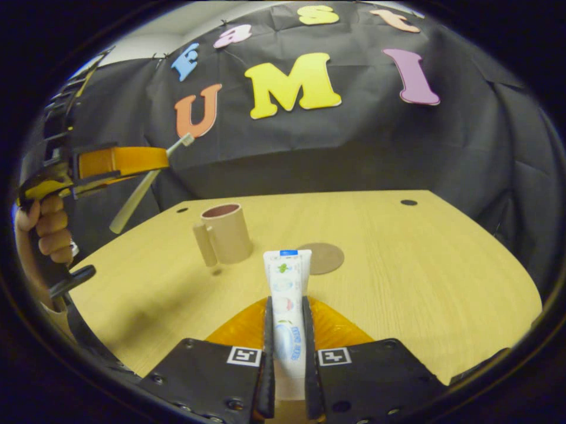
Q: How far away does the toothpaste at (286, 288) sit from the point where this was shot? Roughly is fine. Answer in a sentence.
A: Relative to the camera, the toothpaste at (286, 288) sits at a depth of 134 mm.
Q: Compare the depth of the cup at (226, 234) and the point at (393, 305); which is closer to the camera? Answer in a sentence.
A: From the camera's viewpoint, the closer of the cup at (226, 234) and the point at (393, 305) is the point at (393, 305).
Q: How far apart, point to point, are the round brown coaster at (326, 258) and the cup at (226, 234)? Roughly is fine. Answer in a sentence.
A: The real-world distance between the round brown coaster at (326, 258) and the cup at (226, 234) is approximately 159 mm.
Q: Tell me the depth offset from the point at (254, 286) to the round brown coaster at (326, 258). Roughly is fine. Answer in a sentence.
A: The depth of the round brown coaster at (326, 258) exceeds that of the point at (254, 286) by 37 mm.
Q: Find the distance between the point at (199, 212) and the camera. Roughly is fine. Answer in a sentence.
A: From where the picture was taken, the point at (199, 212) is about 620 mm away.
Q: Which object, the point at (401, 129) or the point at (148, 138), has more distance to the camera? Answer in a sentence.
A: Of the point at (401, 129) and the point at (148, 138), the one sitting further away is the point at (148, 138).
